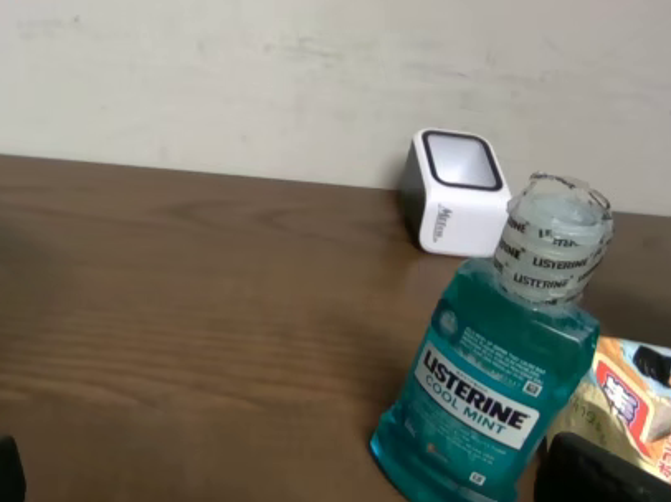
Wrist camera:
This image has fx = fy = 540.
Query: Tool tip moves 5 cm along its heading. Still short of the Listerine mouthwash bottle afterwards?
a: No b: Yes
Result: b
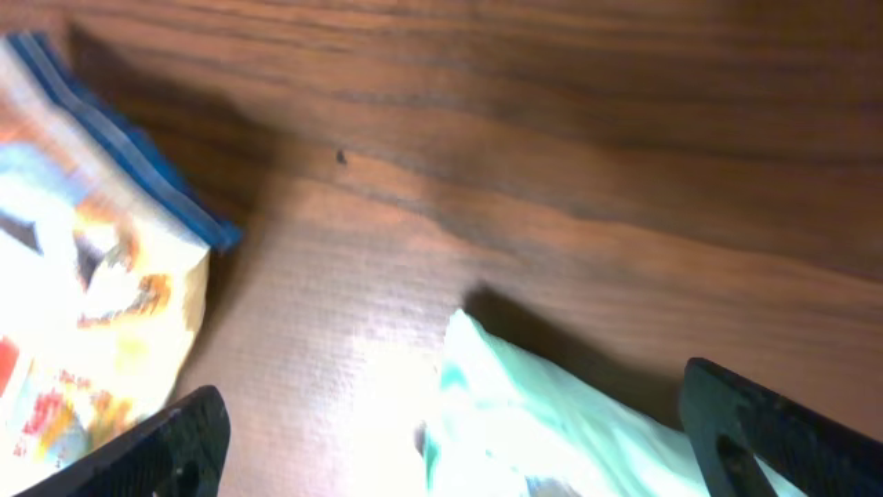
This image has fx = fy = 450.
Query: Tool tip moves 1 cm along its heading. Still short of the pale green packet afterwards?
a: Yes b: No
Result: a
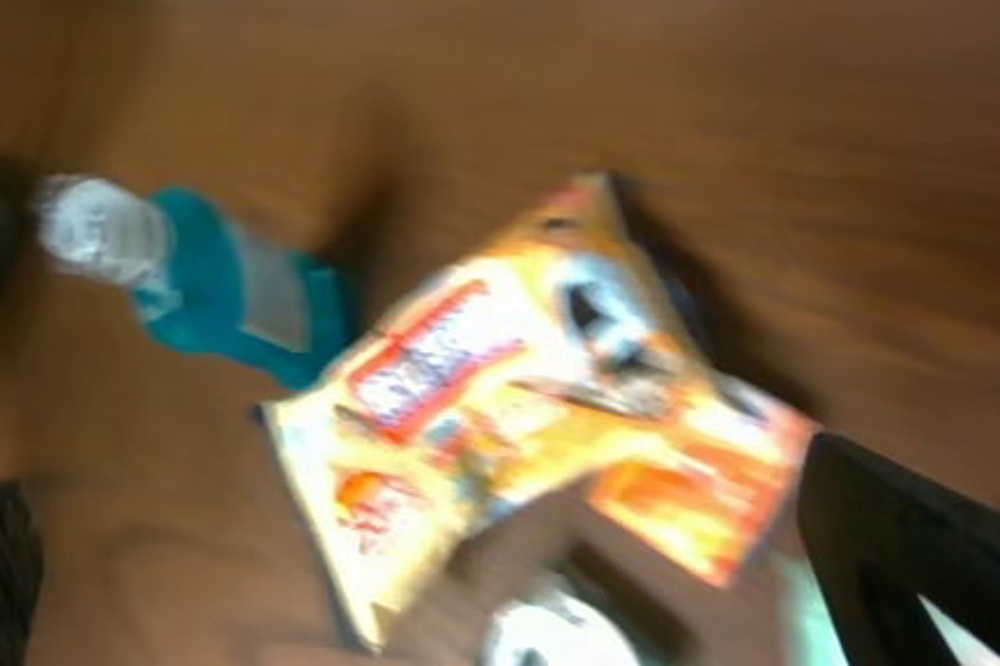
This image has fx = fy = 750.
Query: Tool tip moves 40 cm along its heading. Still short of the bottle at [240, 298] afterwards?
a: No b: Yes
Result: a
